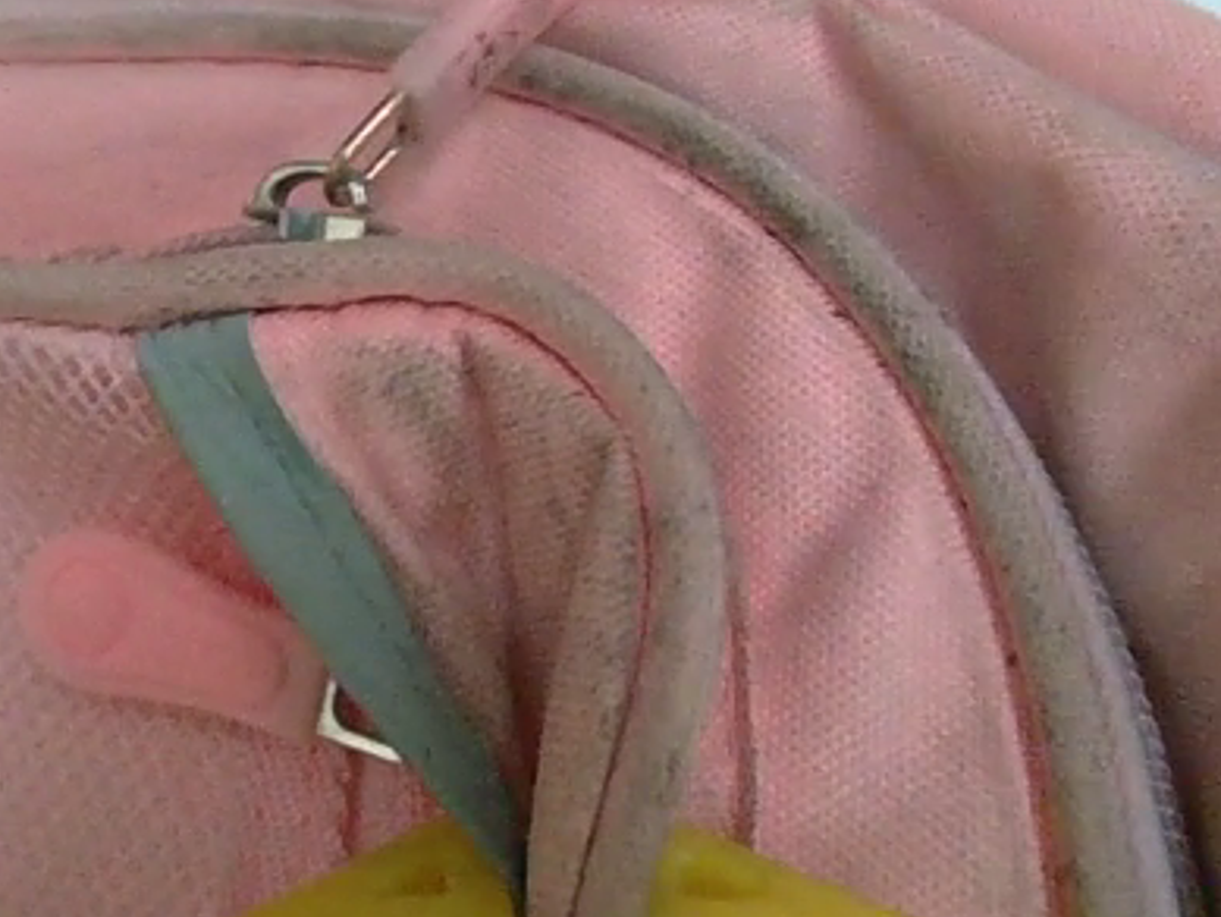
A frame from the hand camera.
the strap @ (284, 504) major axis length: 4.3 centimetres
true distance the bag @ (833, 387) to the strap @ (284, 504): 4.3 centimetres
